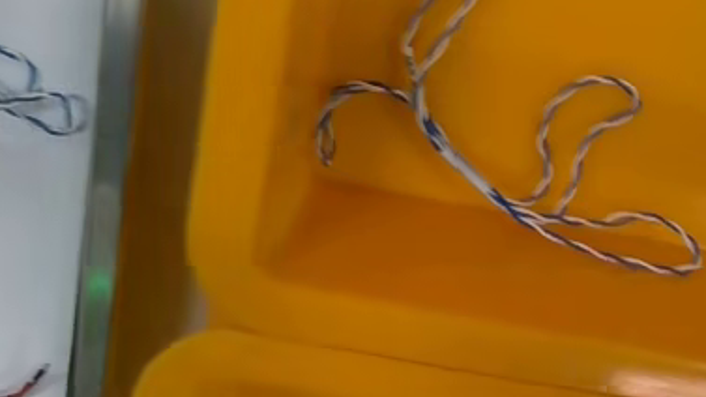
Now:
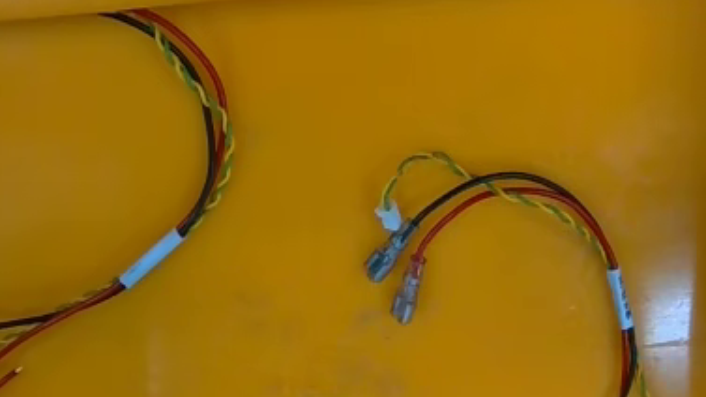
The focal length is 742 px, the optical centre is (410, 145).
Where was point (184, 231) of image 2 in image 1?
out of view
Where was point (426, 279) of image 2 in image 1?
out of view
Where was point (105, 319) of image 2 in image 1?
out of view
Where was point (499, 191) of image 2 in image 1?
out of view
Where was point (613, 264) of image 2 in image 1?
out of view
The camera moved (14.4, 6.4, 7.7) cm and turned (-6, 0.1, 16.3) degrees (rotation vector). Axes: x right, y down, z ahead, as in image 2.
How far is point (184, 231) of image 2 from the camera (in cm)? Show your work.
In image 1: out of view, so can't triangulate
Depth ≈ 21.2 cm
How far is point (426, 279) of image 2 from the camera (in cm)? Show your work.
In image 1: out of view, so can't triangulate
Depth ≈ 22.9 cm
